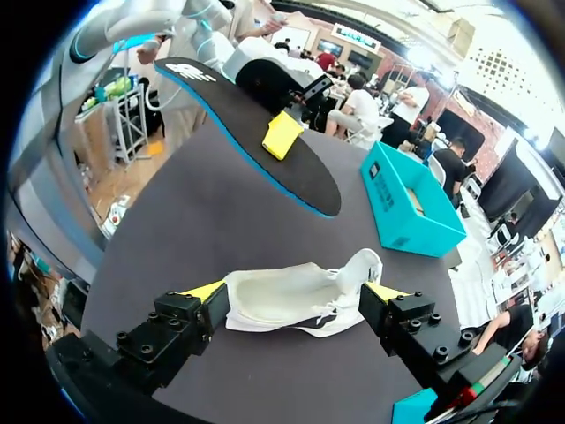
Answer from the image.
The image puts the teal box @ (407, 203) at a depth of 39.0cm.
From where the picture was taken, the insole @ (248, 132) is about 13.0cm away.
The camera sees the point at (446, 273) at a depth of 46.7cm.
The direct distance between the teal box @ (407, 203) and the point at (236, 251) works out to 40.0cm.
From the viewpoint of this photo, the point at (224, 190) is 42.8cm away.
